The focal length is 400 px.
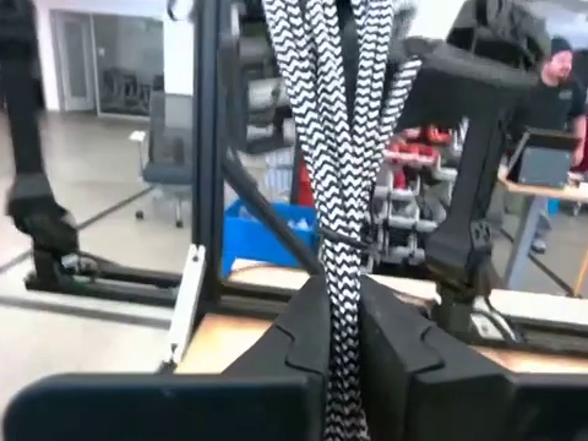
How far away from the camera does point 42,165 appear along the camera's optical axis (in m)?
0.56

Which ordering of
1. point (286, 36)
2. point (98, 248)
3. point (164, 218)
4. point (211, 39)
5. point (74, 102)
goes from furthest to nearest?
point (74, 102)
point (164, 218)
point (98, 248)
point (211, 39)
point (286, 36)

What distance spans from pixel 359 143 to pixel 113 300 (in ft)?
1.99

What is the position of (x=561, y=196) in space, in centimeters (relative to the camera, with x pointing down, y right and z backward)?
(-12.8, 142.9, -208.4)

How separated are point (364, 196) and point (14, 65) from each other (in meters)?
0.58

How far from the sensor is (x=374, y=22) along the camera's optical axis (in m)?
0.09

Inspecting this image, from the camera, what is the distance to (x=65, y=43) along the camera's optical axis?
4697 millimetres

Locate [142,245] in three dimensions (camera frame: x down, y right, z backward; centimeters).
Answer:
(18.2, -109.6, -286.0)

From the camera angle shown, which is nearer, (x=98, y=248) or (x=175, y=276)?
(x=175, y=276)

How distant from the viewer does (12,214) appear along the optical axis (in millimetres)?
557

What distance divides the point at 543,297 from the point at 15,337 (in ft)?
6.62

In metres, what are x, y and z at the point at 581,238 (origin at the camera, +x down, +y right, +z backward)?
(0.164, 2.651, -3.592)

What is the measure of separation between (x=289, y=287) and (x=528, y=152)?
193.2cm

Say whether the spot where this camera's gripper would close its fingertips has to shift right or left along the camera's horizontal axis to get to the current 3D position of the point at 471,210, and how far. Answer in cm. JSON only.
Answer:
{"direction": "right", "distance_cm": 22.0}

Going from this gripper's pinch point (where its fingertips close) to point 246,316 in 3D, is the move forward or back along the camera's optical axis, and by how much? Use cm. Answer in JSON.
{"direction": "forward", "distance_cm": 48.8}

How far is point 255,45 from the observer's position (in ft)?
0.55

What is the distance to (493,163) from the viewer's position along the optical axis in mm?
494

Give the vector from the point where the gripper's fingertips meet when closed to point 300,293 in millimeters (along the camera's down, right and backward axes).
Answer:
(-2, -10, 16)

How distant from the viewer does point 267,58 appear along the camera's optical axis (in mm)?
167

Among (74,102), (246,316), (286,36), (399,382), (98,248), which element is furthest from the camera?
(74,102)

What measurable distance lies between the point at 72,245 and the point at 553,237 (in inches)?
157.59

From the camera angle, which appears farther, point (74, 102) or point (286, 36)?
point (74, 102)

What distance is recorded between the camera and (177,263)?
2639mm

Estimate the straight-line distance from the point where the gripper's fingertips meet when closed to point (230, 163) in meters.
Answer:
0.44

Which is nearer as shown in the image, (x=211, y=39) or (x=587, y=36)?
(x=211, y=39)

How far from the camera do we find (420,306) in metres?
0.63

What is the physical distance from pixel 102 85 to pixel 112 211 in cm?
233.9
